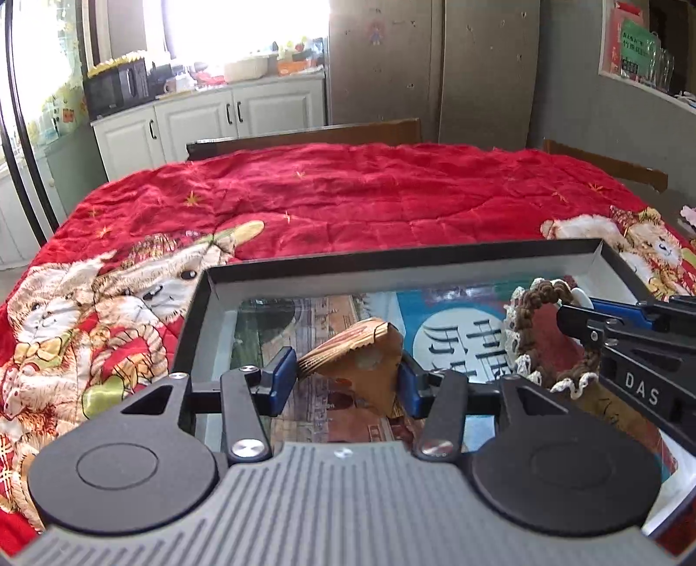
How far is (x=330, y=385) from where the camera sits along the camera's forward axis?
165mm

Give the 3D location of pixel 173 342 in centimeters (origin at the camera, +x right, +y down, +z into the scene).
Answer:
(-11.7, 4.5, 19.6)

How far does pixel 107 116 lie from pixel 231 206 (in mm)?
1750

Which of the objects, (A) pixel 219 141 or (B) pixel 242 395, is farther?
(A) pixel 219 141

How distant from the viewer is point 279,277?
20.3cm

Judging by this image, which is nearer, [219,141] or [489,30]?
[219,141]

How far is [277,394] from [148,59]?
187.7 cm

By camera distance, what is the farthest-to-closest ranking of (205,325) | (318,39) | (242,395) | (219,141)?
(318,39)
(219,141)
(205,325)
(242,395)

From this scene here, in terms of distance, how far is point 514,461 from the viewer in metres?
0.050

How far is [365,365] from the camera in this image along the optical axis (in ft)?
0.448

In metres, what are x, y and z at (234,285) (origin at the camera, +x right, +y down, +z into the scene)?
(-0.071, 0.006, 0.201)

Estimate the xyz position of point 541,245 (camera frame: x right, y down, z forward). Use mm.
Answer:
(150, -24, 213)

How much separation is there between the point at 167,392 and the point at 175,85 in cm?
184.9

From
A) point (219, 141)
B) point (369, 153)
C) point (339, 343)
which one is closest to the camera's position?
point (339, 343)

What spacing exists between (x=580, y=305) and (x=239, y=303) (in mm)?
220

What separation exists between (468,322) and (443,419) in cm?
13.5

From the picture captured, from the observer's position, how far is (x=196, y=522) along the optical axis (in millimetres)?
37

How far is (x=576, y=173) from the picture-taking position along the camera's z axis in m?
0.418

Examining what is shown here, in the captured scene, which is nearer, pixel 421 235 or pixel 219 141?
pixel 421 235

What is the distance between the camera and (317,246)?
27.5cm

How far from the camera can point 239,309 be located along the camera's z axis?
20.3 centimetres

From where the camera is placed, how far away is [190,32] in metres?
1.403

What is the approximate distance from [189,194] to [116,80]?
1626mm
